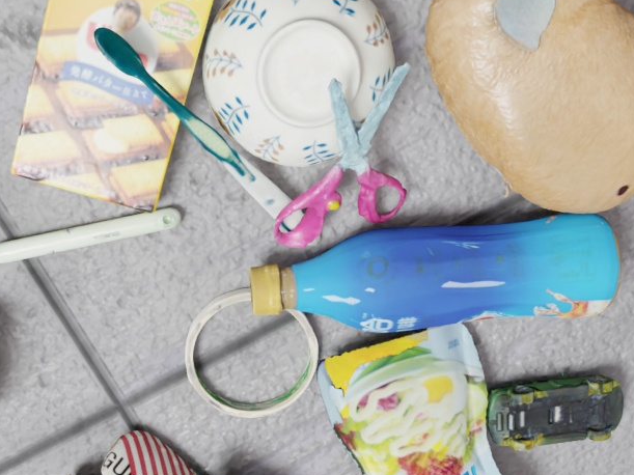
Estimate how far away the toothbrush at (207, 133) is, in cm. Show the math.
Edges: (97, 28), (296, 226)
Actual size across the view ≈ 16.2 cm
Apparent size = √((296 − 97)² + (226 − 28)²) = 281 px
Focal length ≈ 950 px
Depth = focal length × actual size ÷ apparent size = 950 × 16.2 ÷ 281 = 54.8 cm
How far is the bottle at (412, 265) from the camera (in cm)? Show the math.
Edges: (250, 293), (619, 260)
Actual size across the view ≈ 22.6 cm
Apparent size = √((619 − 250)² + (293 − 260)²) = 370 px
Depth = focal length × actual size ÷ apparent size = 950 × 22.6 ÷ 370 = 58.0 cm
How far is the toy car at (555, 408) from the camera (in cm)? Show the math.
Edges: (486, 420), (624, 403)
Actual size across the view ≈ 9.2 cm
Apparent size = √((624 − 486)² + (420 − 403)²) = 139 px
Depth = focal length × actual size ÷ apparent size = 950 × 9.2 ÷ 139 = 62.9 cm
